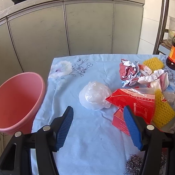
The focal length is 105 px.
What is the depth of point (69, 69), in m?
0.311
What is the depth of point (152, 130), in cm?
7.0
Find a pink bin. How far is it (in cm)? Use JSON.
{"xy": [15, 102], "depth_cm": 30.6}
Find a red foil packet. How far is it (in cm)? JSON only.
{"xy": [134, 102], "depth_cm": 16.3}
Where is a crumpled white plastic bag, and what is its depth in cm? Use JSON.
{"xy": [94, 98], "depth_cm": 18.7}
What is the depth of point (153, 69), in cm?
30.3
